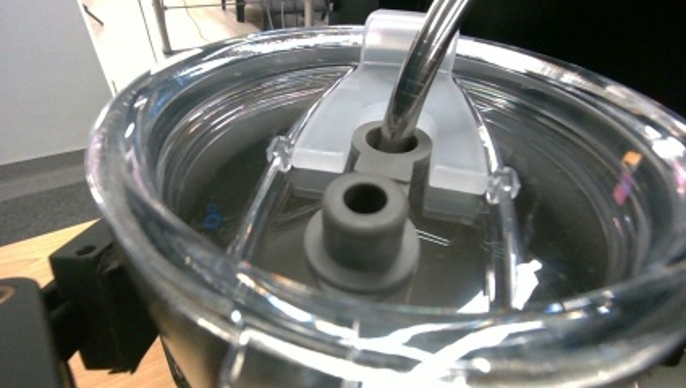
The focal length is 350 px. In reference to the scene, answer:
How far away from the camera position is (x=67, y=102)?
1.398 metres

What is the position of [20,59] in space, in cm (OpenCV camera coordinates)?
(-116.1, -48.7, 125.6)

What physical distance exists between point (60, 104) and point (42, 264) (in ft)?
4.523

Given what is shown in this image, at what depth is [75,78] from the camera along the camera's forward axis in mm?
1370

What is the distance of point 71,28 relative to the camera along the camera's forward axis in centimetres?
128.5

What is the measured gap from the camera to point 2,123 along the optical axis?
4.362ft

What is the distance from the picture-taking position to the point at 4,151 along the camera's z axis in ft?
4.519

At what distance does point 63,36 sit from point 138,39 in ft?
5.141

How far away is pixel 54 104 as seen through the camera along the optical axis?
1380 millimetres

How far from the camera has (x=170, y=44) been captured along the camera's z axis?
164.3 cm

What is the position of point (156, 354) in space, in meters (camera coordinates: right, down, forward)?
(-0.159, 0.137, 0.297)

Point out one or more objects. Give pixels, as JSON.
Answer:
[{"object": "clear lid", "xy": [381, 225]}, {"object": "metal straw", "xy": [421, 65]}]

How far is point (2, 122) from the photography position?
1.326 m
